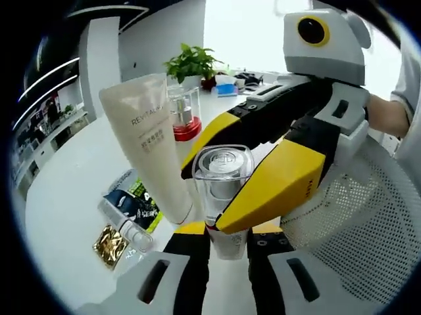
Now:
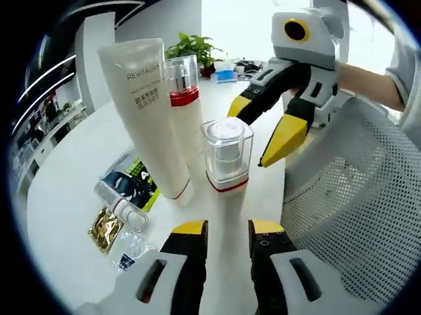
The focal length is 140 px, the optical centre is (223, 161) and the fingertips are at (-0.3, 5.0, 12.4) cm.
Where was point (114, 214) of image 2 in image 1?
[119, 234]
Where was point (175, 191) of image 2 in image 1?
[178, 218]
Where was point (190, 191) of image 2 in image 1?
[192, 214]
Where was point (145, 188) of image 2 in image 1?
[148, 209]
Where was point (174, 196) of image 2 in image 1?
[178, 222]
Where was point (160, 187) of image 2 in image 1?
[164, 212]
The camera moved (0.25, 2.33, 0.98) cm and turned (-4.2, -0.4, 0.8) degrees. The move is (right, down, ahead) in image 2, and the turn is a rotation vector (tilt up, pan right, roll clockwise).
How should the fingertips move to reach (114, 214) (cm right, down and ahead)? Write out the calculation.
Same point in image 1: (119, 234)
Lens distortion: too large to triangulate
Depth ~ 13.2 cm
Right of the camera ~ -14.4 cm
Down from the camera ~ 7.1 cm
Offset = (right, down, depth) - fingertips = (-14.4, 7.1, 13.2) - (-0.3, 5.0, 12.4) = (-14.1, 2.1, 0.8) cm
If I closed now, would that point be between the fingertips? no
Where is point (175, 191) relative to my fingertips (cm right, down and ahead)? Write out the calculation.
Same point in image 1: (178, 218)
Lens distortion: too large to triangulate
Depth ~ 13.9 cm
Right of the camera ~ -5.1 cm
Down from the camera ~ 3.2 cm
Offset = (right, down, depth) - fingertips = (-5.1, 3.2, 13.9) - (-0.3, 5.0, 12.4) = (-4.8, -1.8, 1.5) cm
If I closed now, would that point be between the fingertips? no
